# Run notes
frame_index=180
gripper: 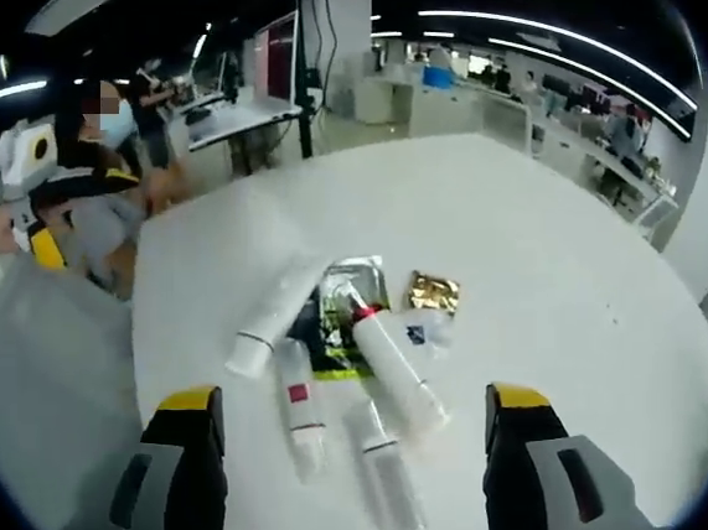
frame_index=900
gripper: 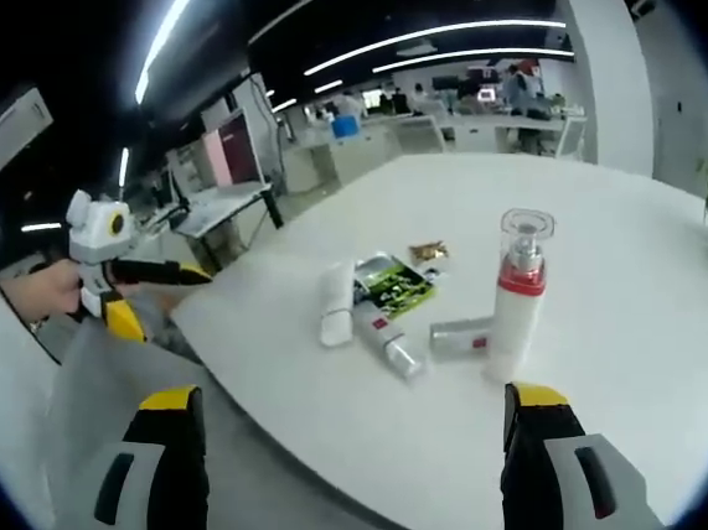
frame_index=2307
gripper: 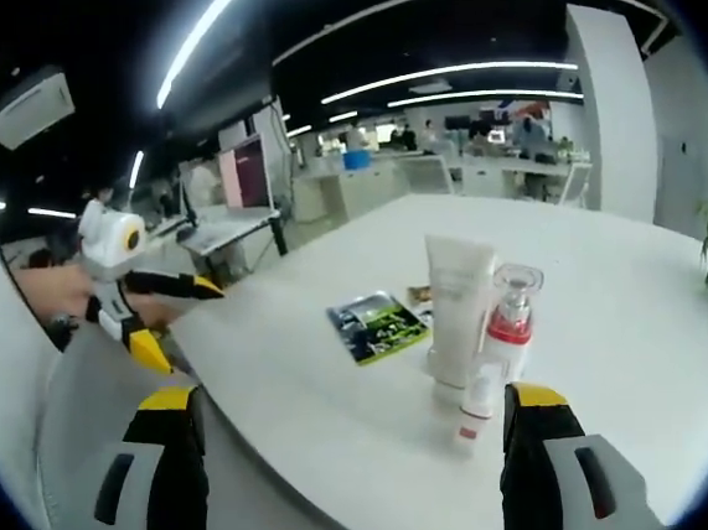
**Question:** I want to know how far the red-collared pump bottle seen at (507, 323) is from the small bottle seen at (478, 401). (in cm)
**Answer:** 6.4 cm

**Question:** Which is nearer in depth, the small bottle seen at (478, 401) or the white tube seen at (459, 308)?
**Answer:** the small bottle

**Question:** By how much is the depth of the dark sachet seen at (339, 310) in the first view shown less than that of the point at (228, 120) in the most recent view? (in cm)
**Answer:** 31.9 cm

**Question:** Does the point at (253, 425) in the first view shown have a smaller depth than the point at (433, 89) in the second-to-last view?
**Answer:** yes

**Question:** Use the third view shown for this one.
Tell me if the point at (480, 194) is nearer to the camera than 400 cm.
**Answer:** yes

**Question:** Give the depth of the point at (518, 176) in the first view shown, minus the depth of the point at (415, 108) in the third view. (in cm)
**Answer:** -351.6 cm

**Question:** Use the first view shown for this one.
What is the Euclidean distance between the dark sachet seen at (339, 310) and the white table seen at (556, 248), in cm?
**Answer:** 40.8 cm

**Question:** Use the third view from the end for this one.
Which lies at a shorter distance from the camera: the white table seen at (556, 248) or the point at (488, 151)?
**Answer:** the white table seen at (556, 248)

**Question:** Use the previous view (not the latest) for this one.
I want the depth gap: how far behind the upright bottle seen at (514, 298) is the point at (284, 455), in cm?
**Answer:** 5.2 cm

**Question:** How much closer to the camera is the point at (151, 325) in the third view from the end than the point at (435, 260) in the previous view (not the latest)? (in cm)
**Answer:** 15.7 cm

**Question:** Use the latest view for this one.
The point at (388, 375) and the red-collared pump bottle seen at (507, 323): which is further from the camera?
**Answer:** the point at (388, 375)

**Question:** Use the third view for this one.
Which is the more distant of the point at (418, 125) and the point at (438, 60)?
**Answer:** the point at (418, 125)

